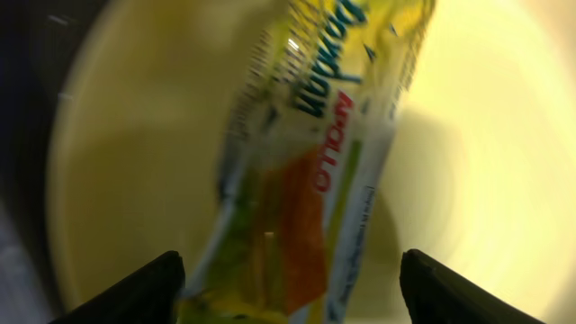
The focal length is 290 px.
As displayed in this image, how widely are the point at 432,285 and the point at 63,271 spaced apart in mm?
118

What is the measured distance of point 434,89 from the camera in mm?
102

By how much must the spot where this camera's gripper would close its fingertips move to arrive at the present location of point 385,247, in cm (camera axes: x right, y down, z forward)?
(3.4, -0.4, 0.7)

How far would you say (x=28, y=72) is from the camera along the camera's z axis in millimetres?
100

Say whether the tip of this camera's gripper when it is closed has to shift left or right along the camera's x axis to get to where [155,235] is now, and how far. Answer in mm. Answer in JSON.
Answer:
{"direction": "left", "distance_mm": 46}

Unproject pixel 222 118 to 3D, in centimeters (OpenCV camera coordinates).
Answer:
(-2.4, -1.5, 10.1)

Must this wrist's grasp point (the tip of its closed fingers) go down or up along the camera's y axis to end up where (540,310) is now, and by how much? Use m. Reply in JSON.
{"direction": "down", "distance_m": 0.018}

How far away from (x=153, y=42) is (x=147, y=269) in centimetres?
7.5

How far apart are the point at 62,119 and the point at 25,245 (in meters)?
0.044

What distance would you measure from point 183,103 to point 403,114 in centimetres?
7.7

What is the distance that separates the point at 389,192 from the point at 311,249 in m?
0.036

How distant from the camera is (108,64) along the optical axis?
4.00 inches

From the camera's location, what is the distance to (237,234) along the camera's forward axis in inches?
3.36

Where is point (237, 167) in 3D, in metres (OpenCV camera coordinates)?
(-0.016, 0.002, 0.085)

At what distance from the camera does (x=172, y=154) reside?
0.101m

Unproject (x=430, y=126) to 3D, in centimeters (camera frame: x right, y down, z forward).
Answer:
(4.9, -1.3, 10.2)

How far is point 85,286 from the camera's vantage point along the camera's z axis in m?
0.100

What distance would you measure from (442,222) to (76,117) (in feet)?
0.437

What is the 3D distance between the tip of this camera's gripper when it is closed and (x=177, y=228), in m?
0.040

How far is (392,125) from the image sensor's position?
0.287 feet

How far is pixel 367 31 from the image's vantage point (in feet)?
0.305

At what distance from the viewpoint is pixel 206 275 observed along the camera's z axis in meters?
0.082
